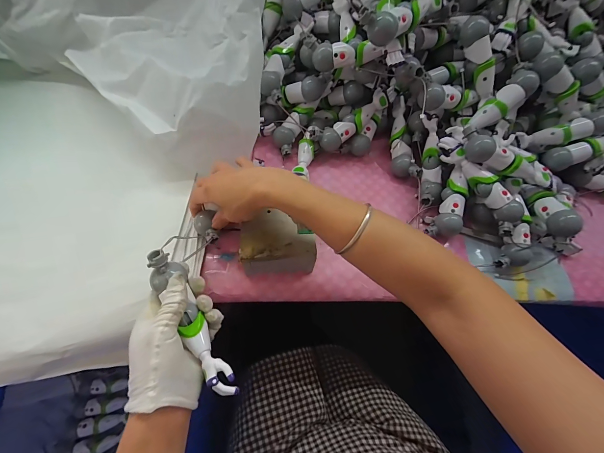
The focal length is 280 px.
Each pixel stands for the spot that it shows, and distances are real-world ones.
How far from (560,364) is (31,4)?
82.3cm

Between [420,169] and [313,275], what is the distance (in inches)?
9.53

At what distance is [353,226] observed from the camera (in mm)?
275

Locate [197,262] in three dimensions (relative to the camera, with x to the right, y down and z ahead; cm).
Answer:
(-13.6, 4.6, 37.2)

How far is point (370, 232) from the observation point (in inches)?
10.67

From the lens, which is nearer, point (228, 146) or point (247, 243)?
point (247, 243)

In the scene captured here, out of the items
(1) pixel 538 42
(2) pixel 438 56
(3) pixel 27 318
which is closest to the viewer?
(3) pixel 27 318

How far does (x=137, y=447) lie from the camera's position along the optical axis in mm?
227

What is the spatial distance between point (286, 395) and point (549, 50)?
66.7 cm

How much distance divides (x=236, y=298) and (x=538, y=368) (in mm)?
305

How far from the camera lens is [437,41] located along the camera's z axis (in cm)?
45.6

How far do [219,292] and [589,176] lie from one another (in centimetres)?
59.9

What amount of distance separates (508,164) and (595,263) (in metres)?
0.224

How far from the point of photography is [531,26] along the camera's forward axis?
0.429 meters

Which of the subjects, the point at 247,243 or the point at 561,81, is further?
the point at 561,81

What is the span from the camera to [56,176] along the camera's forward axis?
0.414 m

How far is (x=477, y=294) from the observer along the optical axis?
0.808 feet

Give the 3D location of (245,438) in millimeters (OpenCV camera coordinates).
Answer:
(-88, 329, 443)

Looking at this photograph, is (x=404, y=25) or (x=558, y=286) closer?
(x=404, y=25)

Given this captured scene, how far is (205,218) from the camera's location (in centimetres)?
37.9

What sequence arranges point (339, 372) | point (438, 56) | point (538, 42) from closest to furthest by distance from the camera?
point (538, 42) < point (438, 56) < point (339, 372)

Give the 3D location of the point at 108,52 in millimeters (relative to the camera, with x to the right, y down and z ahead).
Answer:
(-300, -270, 442)

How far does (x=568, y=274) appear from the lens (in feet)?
1.374
